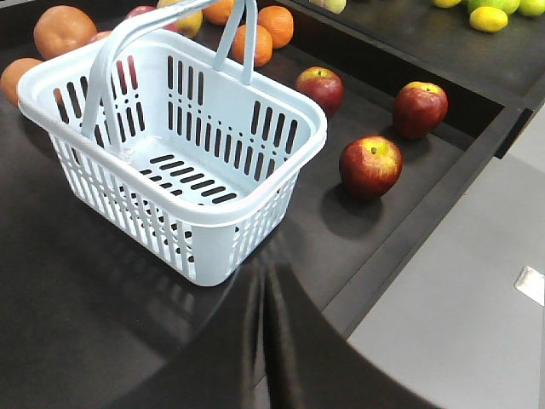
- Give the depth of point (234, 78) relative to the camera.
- 467 mm
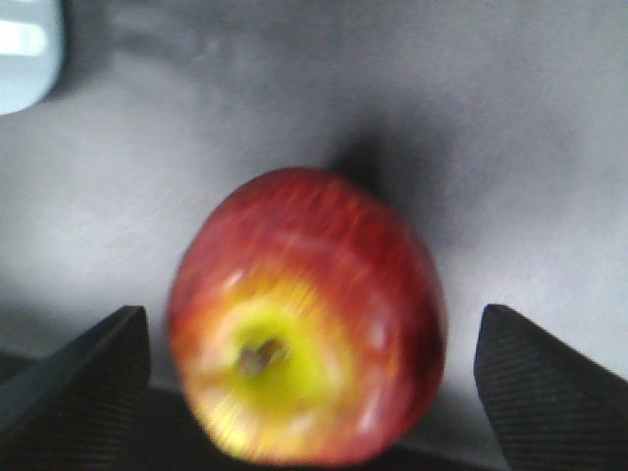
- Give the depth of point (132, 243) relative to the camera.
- 201 mm
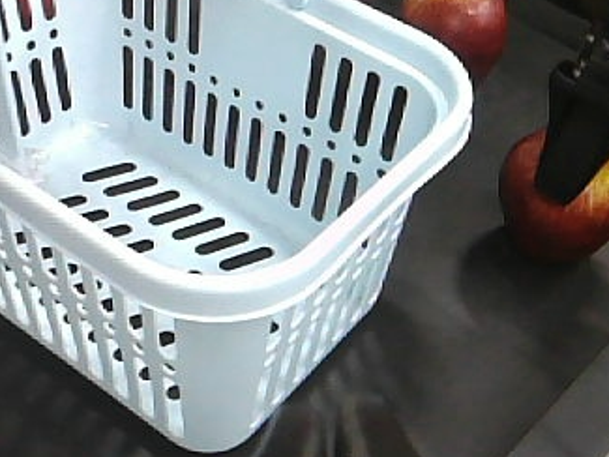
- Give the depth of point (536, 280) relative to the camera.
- 542 mm
